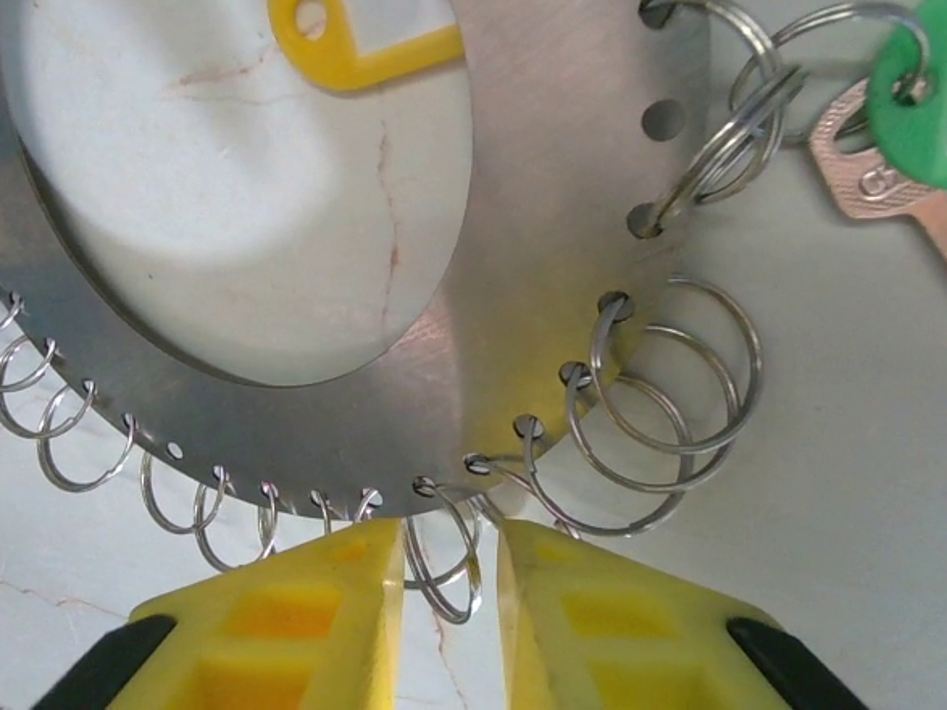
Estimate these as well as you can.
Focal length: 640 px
Q: When the gripper slides sideways to push the green key tag seen at (917, 136), which side of the gripper trails, left or right, from the camera's view?
A: left
Q: After mirroring the image horizontally, which of the two has the smaller x coordinate, the yellow tag seen at (328, 60) or the green key tag seen at (917, 136)?
A: the green key tag
Q: If I poke the yellow tag seen at (328, 60) on its right side, will it slide toward the centre of the photo?
A: no
